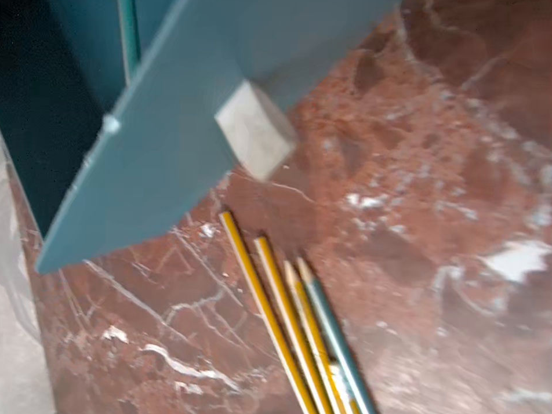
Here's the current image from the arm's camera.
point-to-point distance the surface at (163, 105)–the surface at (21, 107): 0.12 meters.
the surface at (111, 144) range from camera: 0.09 meters.
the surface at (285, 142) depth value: 0.11 meters.
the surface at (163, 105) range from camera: 0.09 meters.
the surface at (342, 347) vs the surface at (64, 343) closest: The surface at (342, 347).
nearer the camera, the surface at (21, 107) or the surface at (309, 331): The surface at (21, 107).
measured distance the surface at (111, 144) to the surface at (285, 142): 0.04 meters.
